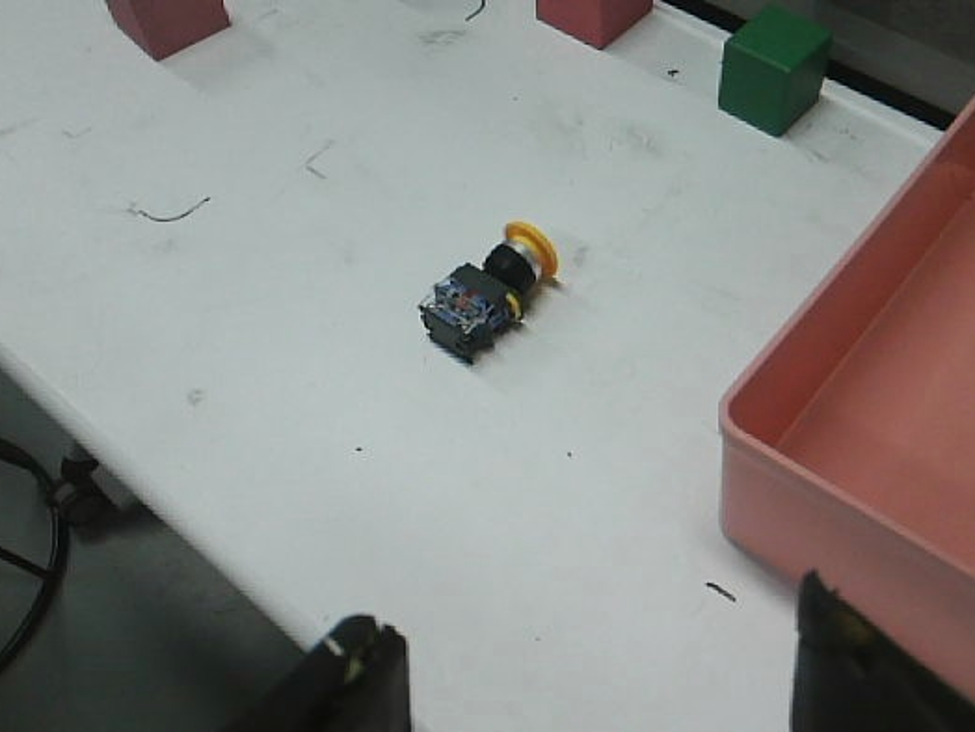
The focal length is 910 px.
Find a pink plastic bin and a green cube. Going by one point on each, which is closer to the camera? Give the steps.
Pink plastic bin: at (951, 436), depth ≈ 45.6 cm
Green cube: at (774, 60), depth ≈ 54.2 cm
Comparison: 45.6 < 54.2
Closer to the camera: pink plastic bin
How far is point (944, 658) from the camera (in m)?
0.377
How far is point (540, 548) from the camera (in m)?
0.433
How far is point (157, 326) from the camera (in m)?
0.504
